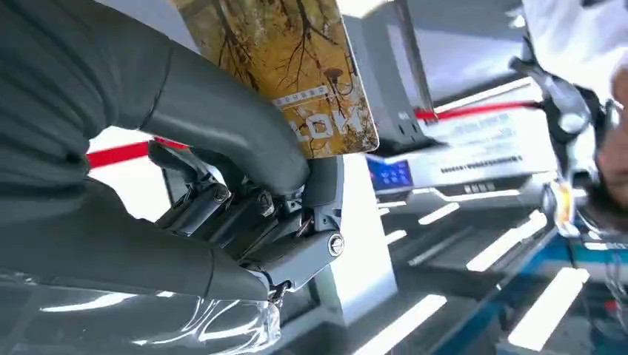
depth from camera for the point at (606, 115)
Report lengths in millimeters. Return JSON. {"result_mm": 1464}
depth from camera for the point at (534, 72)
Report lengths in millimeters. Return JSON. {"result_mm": 1547}
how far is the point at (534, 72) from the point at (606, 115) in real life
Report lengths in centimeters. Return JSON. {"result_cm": 36.7}
